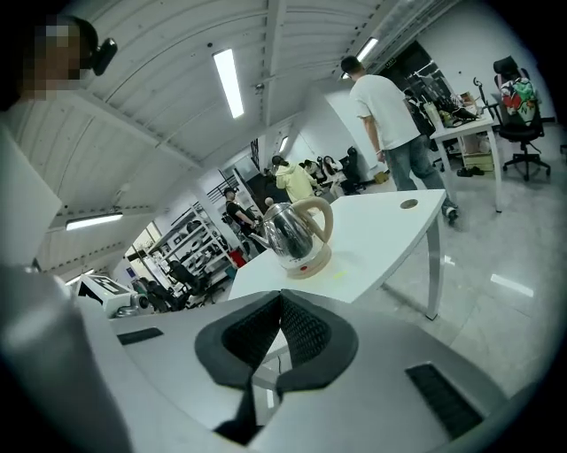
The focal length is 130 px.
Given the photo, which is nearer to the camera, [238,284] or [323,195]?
[238,284]

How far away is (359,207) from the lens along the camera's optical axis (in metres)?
0.540

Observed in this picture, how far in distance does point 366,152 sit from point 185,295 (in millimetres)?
5080

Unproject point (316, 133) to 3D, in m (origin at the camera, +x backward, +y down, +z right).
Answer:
(-3.435, -2.668, 1.032)

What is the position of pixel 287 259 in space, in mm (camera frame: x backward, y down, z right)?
(-373, 103, 17)

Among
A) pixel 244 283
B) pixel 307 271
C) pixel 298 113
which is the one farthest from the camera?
pixel 298 113

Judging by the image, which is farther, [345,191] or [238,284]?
[345,191]

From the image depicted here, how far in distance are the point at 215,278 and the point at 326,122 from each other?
481.1 centimetres

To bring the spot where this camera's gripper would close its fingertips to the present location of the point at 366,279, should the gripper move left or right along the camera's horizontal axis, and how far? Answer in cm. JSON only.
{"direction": "right", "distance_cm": 17.9}

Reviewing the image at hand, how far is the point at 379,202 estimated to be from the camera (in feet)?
1.505

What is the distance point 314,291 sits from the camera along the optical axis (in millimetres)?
295

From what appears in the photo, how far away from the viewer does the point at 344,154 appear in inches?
121.96

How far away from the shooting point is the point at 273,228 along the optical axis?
380mm

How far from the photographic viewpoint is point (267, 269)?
0.558 metres

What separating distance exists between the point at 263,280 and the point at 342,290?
316 millimetres

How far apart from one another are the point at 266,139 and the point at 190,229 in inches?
144.14

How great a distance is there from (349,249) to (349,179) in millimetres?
2920

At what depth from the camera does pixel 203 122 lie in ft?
6.240

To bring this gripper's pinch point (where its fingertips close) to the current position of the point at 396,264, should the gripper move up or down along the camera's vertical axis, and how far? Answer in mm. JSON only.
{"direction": "down", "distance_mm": 34}

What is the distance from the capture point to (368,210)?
1.528 ft

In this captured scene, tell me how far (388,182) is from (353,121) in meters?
1.642

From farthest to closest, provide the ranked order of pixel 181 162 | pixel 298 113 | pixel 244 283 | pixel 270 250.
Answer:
1. pixel 298 113
2. pixel 181 162
3. pixel 270 250
4. pixel 244 283

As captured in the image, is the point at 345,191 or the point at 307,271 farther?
the point at 345,191

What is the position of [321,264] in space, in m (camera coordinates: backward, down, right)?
(-0.355, 0.113, 0.110)

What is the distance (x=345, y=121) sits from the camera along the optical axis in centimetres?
245.6

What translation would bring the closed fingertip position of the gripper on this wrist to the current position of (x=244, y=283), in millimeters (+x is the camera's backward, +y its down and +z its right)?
(-452, 217, -161)

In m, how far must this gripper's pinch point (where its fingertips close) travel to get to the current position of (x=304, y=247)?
0.254
